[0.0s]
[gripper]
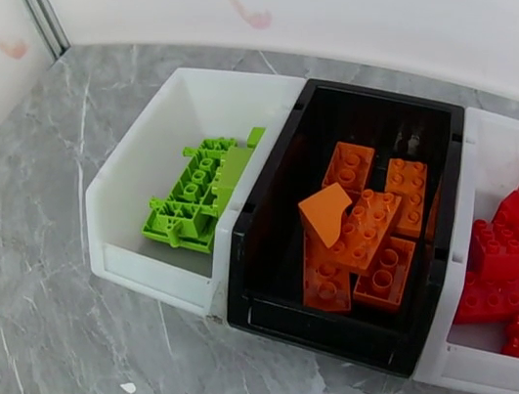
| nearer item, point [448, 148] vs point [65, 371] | point [448, 148] |
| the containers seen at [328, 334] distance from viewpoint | 22.7 cm |
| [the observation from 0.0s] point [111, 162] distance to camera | 29.3 cm |
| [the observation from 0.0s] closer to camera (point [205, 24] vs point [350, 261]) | point [350, 261] |
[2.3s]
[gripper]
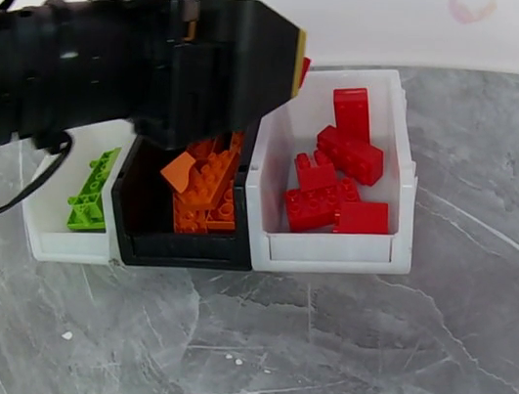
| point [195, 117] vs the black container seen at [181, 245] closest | point [195, 117] |
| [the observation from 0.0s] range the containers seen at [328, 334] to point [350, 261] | 5.3 cm |
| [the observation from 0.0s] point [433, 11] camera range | 36.6 cm |
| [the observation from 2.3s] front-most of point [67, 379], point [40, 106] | point [40, 106] |
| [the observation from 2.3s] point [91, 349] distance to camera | 33.0 cm |
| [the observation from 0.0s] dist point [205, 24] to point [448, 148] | 39.2 cm |
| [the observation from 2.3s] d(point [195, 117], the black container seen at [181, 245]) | 18.5 cm |
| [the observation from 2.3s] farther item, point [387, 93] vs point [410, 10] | point [410, 10] |
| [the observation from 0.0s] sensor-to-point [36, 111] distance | 52.0 cm |
